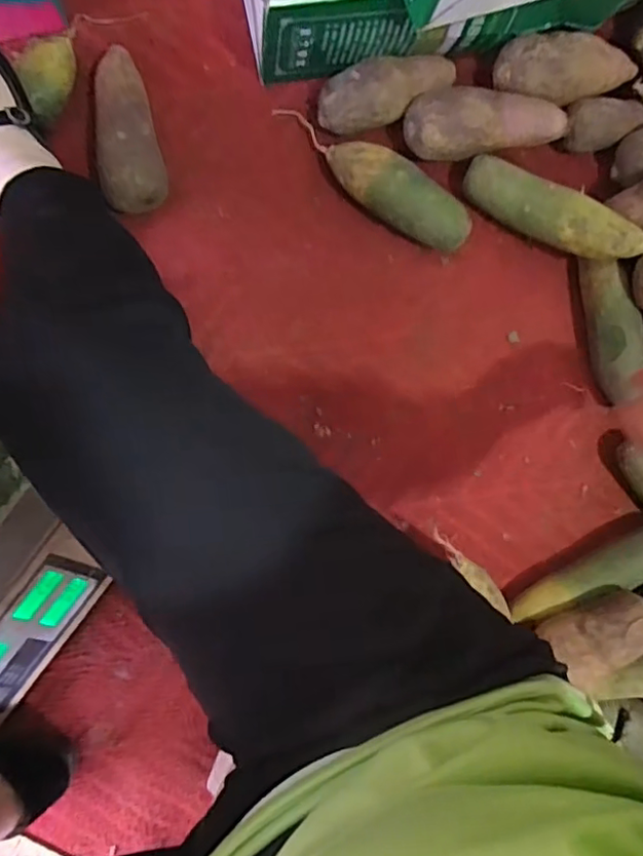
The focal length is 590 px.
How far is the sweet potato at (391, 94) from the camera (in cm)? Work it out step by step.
Endpoints: (316, 114), (455, 67)
Actual span ≈ 15.8 cm
Span in pixels = √((455 − 316)² + (114 − 67)²) = 147 px
Distance from the camera = focal length × actual span ÷ span in pixels = 590 × 15.8 ÷ 147 = 63.4 cm
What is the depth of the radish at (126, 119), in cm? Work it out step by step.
Endpoints: (104, 53), (144, 214)
Actual span ≈ 16.9 cm
Span in pixels = √((144 − 104)² + (214 − 53)²) = 166 px
Distance from the camera = focal length × actual span ÷ span in pixels = 590 × 16.9 ÷ 166 = 60.1 cm
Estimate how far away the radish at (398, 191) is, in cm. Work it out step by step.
Endpoints: (329, 145), (458, 249)
Actual span ≈ 17.9 cm
Span in pixels = √((458 − 329)² + (249 − 145)²) = 166 px
Distance from the camera = focal length × actual span ÷ span in pixels = 590 × 17.9 ÷ 166 = 63.6 cm
